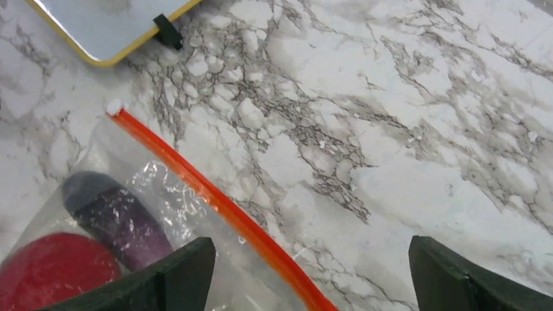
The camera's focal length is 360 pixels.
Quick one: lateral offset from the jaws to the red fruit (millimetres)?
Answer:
left by 165
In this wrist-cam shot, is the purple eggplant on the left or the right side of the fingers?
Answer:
left
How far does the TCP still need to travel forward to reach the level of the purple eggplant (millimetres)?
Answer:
85
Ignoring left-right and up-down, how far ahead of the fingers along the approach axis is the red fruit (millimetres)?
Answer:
37
